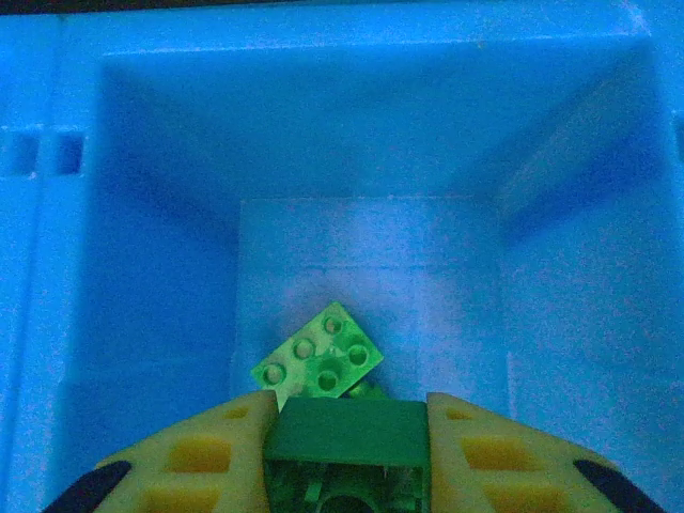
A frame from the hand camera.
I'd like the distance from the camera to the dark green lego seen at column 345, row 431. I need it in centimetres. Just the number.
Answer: 7.5
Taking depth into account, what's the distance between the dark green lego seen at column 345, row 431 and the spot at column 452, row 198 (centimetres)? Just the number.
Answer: 14.6
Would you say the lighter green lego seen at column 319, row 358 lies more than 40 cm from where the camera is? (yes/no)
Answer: No.
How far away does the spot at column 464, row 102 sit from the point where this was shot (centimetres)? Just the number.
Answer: 12.1
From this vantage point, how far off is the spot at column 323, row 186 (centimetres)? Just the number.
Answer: 18.5
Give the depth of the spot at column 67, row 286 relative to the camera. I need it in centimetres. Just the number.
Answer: 9.2
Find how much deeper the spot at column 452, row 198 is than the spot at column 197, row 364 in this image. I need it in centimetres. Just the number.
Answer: 4.5
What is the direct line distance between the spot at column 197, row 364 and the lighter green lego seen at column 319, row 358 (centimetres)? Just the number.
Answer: 4.8
